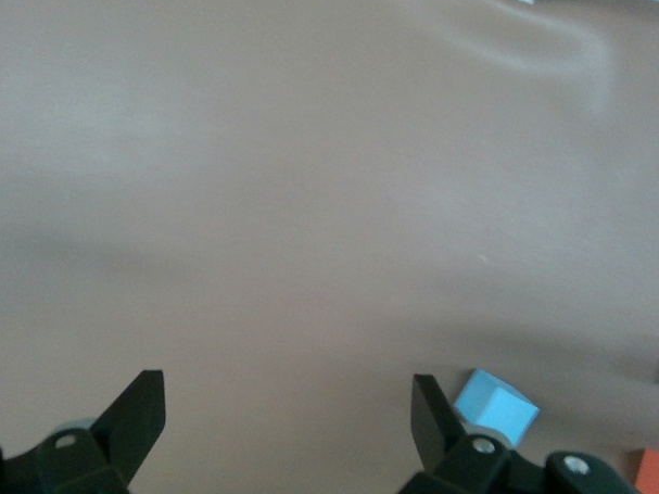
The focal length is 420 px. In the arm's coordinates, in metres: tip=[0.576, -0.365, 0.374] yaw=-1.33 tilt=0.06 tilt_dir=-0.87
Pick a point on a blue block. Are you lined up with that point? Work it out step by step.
Blue block: at (497, 408)
Going straight down, the gripper lands at: (292, 268)
Gap right in the picture ≈ 0.248 m
Gap up in the picture ≈ -0.172 m
Picture right, in the arm's axes = (cos(yaw), sin(yaw)) = (cos(-1.33), sin(-1.33)) = (0.238, -0.971)
Picture up, in the arm's axes = (-sin(yaw), cos(yaw)) = (0.971, 0.238)
Move = gap right · picture right + gap up · picture up = 0.248 · (0.238, -0.971) + (-0.172) · (0.971, 0.238) = (-0.108, -0.282) m
New position = tip + move = (0.576, -0.365) + (-0.108, -0.282) = (0.468, -0.647) m
Length of the move = √((-0.108)² + (-0.282)²) = 0.302 m
Lined up (within 0.02 m)? 0.302 ≥ 0.02, so no
